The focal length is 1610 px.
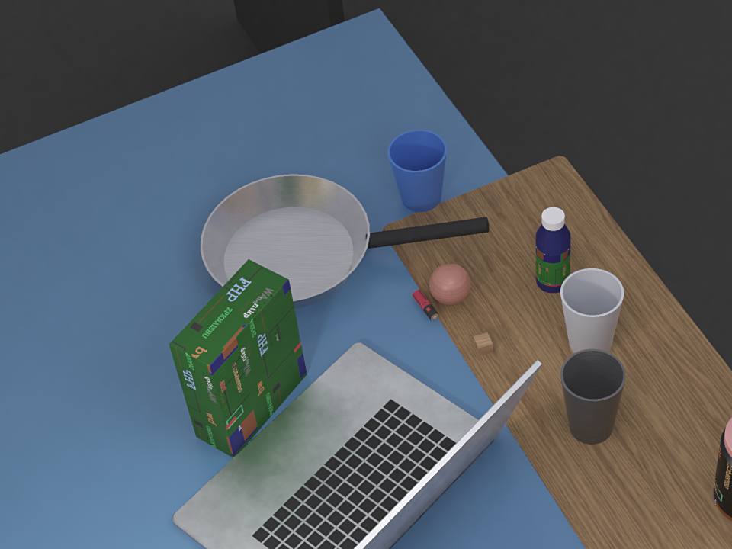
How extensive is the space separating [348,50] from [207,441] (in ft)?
2.505

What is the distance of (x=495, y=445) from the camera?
206.8cm

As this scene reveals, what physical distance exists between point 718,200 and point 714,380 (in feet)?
4.713

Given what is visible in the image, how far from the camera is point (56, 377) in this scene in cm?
220.1

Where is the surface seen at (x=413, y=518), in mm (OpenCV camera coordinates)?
(58, 297, 1959)

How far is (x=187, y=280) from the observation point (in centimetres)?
229.2

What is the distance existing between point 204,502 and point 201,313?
0.245 meters

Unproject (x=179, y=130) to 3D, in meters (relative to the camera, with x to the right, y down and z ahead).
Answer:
(-0.288, -0.223, 2.489)

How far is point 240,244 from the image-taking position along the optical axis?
7.617 ft

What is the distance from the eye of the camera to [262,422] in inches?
83.22

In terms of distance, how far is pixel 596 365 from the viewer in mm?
2028

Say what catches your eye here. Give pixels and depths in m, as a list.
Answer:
- pan (304, 233): 2.324 m
- bottle (552, 251): 2.151 m

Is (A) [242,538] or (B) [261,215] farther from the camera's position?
(B) [261,215]

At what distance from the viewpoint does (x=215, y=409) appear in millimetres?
2015

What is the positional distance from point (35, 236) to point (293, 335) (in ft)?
1.652

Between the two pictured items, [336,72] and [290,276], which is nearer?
[290,276]

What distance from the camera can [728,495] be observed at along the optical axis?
1.928m
